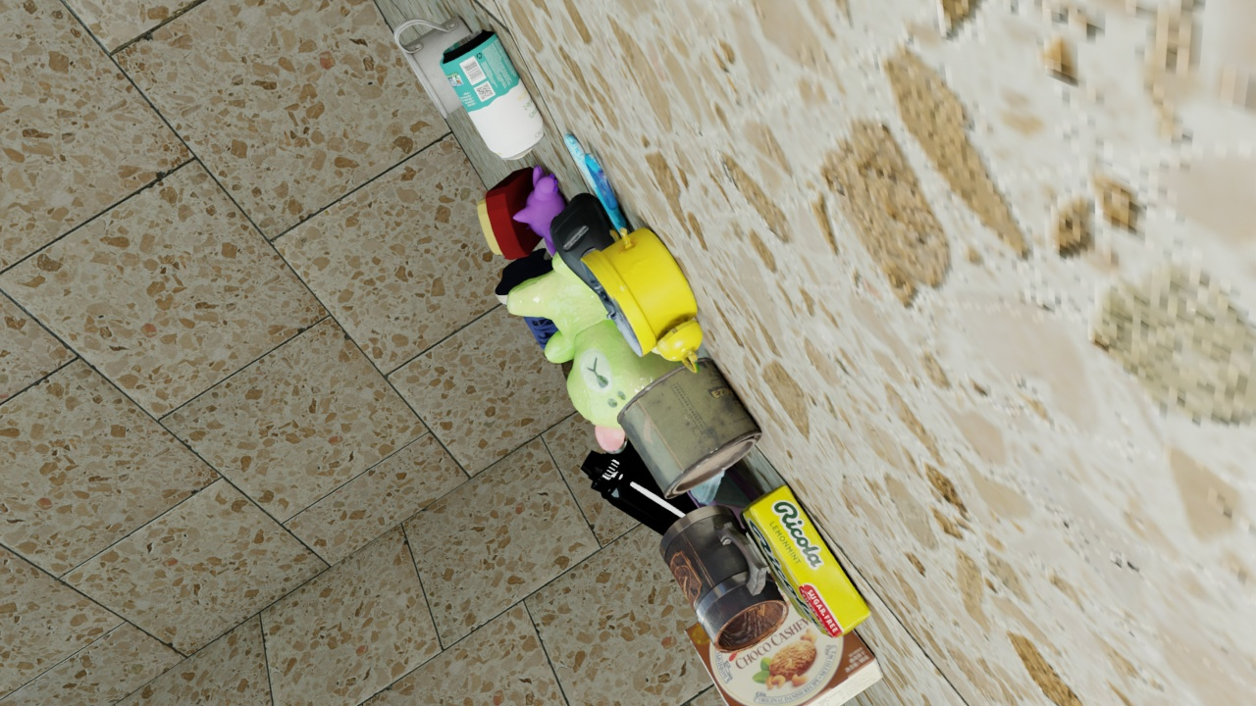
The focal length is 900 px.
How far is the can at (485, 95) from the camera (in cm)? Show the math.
Opposite edges: (463, 41), (525, 154)
Physical size across the view: about 11.2 cm
Apparent size = sqrt((525 - 463)^2 + (154 - 41)^2) = 129 px
Depth = focal length * physical size / apparent size = 900 * 11.2 / 129 = 78.1 cm
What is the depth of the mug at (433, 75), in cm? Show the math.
Opposite edges: (447, 20), (447, 117)
Physical size across the view: about 10.0 cm
Apparent size = 117 - 20 = 97 px
Depth = focal length * physical size / apparent size = 900 * 10.0 / 97 = 92.8 cm
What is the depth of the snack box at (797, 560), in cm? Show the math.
Opposite edges: (759, 498), (847, 633)
Physical size across the view: about 14.1 cm
Apparent size = sqrt((847 - 759)^2 + (633 - 498)^2) = 161 px
Depth = focal length * physical size / apparent size = 900 * 14.1 / 161 = 78.8 cm
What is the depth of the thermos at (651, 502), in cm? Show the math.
Opposite edges: (580, 466), (744, 498)
Physical size across the view: about 19.7 cm
Apparent size = sqrt((744 - 580)^2 + (498 - 466)^2) = 167 px
Depth = focal length * physical size / apparent size = 900 * 19.7 / 167 = 106.2 cm
